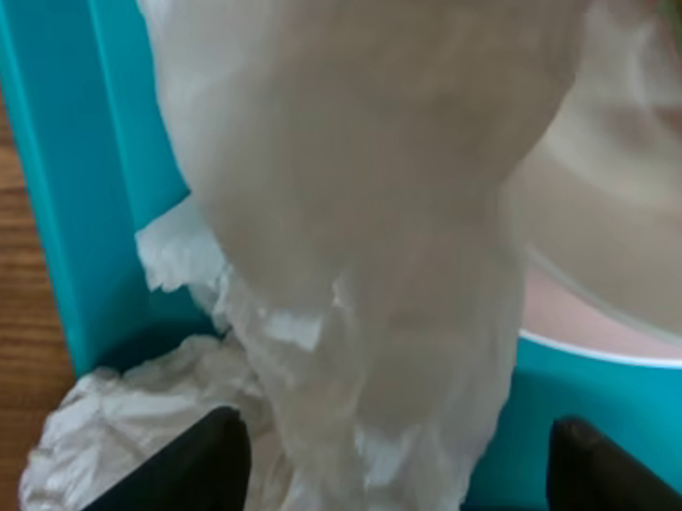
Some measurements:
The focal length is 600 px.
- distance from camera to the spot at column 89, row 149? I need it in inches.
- Approximately 5.7 in
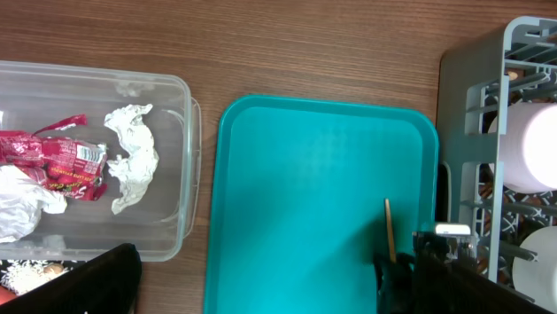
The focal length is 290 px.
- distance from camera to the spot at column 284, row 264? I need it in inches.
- Approximately 15.4 in
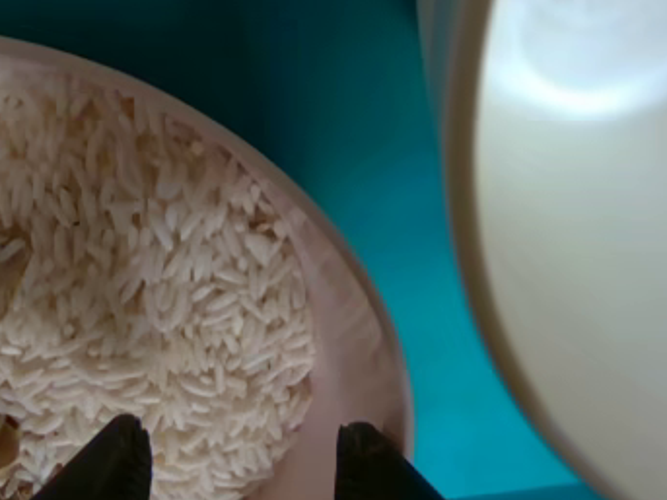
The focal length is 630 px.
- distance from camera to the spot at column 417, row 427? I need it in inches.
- Approximately 6.1 in
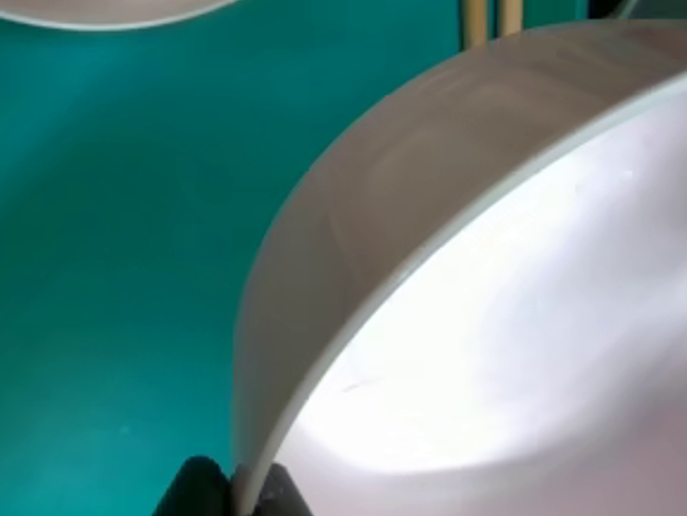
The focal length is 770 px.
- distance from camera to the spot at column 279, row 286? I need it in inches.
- Approximately 3.7 in
